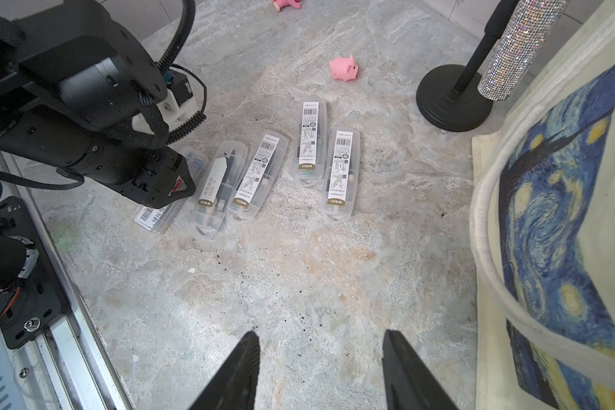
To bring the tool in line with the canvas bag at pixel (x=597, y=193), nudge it right.
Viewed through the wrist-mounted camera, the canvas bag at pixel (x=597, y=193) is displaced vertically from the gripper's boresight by 2.4 cm up.
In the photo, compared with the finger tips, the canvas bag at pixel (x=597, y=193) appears higher.
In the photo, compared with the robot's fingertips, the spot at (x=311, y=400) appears lower.
